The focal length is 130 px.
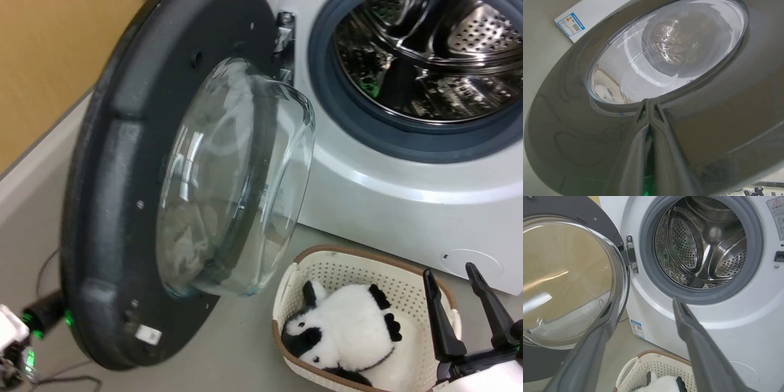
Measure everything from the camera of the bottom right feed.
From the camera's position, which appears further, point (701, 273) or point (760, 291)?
point (701, 273)

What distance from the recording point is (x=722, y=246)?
657 mm

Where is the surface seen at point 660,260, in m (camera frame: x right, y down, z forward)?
(0.030, -0.135, 0.545)

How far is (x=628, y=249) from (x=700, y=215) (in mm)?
418

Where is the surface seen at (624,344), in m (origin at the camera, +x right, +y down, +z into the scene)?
(-0.158, 0.280, 0.729)

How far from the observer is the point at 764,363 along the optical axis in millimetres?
388

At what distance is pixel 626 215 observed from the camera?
42.1 cm

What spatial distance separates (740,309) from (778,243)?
0.17 meters

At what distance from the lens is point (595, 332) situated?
74 millimetres

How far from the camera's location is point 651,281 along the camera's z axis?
1.659 feet

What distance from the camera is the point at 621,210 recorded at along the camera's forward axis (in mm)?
413

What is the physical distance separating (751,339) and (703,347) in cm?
40.1

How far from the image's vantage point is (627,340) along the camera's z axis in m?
0.75

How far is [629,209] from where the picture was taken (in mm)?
410

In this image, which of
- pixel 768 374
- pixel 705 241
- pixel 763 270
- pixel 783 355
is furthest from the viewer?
pixel 705 241

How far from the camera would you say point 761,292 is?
327 millimetres

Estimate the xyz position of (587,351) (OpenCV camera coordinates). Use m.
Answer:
(-0.032, 0.028, 0.062)

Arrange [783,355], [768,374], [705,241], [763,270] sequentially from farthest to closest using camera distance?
[705,241] > [768,374] > [783,355] > [763,270]

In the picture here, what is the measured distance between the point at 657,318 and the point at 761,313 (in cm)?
33.7

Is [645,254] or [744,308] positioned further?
[645,254]

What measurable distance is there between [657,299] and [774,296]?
1.126ft

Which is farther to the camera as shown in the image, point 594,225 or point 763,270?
point 594,225

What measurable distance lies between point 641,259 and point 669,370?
0.42 meters
